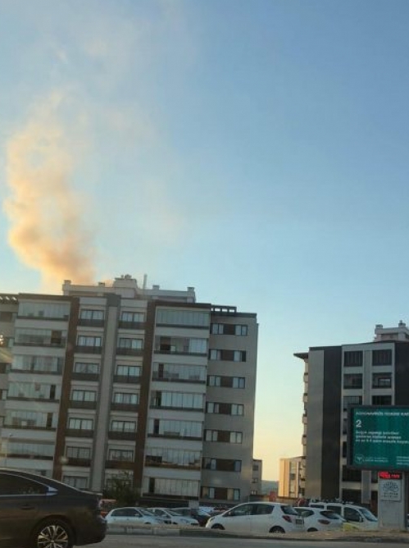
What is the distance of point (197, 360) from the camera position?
72.9m

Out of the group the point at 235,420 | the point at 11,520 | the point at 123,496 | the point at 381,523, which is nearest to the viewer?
the point at 11,520

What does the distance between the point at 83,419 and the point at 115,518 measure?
126 feet

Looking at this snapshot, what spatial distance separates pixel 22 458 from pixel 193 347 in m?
19.9

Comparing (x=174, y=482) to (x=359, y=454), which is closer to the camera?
(x=359, y=454)

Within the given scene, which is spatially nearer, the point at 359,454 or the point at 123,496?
the point at 359,454

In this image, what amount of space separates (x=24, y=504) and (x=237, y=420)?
63.2 metres

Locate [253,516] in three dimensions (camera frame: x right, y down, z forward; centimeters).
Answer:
(192, 947, 2862)

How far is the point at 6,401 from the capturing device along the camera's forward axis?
240 feet

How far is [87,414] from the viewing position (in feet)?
235

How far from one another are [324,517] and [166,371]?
140 ft

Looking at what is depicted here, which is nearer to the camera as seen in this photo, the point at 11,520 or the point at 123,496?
the point at 11,520

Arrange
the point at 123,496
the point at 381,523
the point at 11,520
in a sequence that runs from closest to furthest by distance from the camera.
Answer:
the point at 11,520 → the point at 381,523 → the point at 123,496

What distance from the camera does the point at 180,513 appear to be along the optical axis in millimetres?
47647

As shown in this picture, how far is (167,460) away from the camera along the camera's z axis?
69711mm

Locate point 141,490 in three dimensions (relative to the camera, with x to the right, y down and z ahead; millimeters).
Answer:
(-5920, 20327, 68506)

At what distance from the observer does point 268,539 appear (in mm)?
21269

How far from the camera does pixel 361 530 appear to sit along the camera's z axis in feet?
98.9

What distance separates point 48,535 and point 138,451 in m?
61.0

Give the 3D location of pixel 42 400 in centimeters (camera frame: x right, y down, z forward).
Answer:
(-1615, 1265, 7262)

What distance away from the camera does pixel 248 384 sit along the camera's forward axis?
243ft

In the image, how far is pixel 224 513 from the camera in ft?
97.3

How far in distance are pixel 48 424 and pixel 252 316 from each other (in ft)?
76.9
